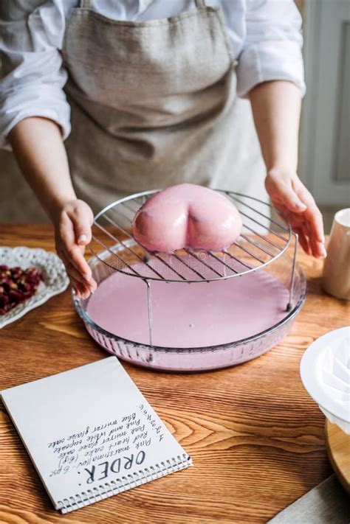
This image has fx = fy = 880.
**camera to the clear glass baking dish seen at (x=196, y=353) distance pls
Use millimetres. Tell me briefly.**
Depth: 971 mm.

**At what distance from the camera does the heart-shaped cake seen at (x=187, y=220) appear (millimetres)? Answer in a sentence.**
Its depth is about 1045 mm.

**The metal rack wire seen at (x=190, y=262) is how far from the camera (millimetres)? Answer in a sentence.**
It's roughly 1143 mm from the lens.

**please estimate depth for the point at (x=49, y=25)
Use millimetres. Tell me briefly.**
Roughly 1196 mm.

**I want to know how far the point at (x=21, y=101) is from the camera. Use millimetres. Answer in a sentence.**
The point at (x=21, y=101) sits about 1168 mm away.

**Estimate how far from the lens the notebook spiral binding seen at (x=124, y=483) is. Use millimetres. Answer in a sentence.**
That's 860 mm.

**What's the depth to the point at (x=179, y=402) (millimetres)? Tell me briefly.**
About 956 mm from the camera.

